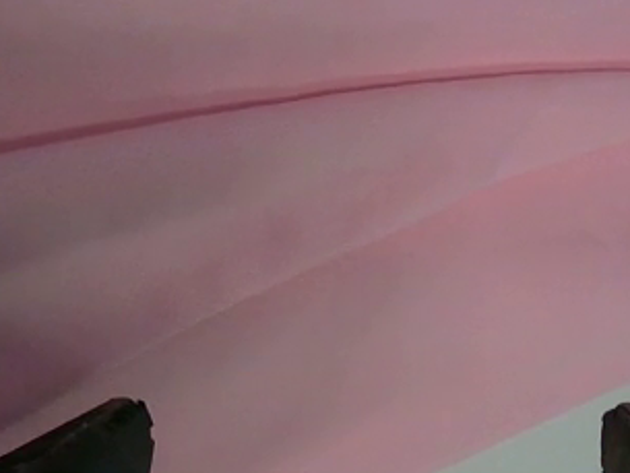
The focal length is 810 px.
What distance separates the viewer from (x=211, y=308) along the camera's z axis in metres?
0.19

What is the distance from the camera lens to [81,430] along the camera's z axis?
0.403ft

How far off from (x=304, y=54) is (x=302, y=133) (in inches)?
0.66

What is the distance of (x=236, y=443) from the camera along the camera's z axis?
200 millimetres

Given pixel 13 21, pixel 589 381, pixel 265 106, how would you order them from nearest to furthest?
pixel 13 21
pixel 265 106
pixel 589 381

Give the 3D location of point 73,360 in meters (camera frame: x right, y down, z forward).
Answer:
(-0.048, 0.025, 0.168)

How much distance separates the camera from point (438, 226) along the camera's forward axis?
0.23 metres

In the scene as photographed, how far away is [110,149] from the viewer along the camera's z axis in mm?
161

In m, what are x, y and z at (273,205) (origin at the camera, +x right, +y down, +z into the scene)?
(-0.009, -0.007, 0.184)

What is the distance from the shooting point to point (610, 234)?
277mm

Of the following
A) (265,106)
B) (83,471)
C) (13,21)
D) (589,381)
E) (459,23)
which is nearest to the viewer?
(83,471)

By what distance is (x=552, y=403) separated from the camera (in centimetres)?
28.9

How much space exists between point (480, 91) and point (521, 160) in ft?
0.10

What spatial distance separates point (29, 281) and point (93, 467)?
0.05 metres

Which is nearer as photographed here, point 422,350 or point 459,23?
point 459,23

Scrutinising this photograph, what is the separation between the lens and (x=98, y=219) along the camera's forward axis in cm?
16.2

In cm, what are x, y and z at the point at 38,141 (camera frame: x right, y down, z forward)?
(-5.0, -1.7, 15.6)

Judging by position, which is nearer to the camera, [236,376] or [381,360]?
[236,376]

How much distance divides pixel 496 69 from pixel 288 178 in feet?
0.24

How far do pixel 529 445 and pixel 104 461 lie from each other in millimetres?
209

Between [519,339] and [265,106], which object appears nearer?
[265,106]

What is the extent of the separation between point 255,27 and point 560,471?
234 millimetres

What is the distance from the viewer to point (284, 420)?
0.21m
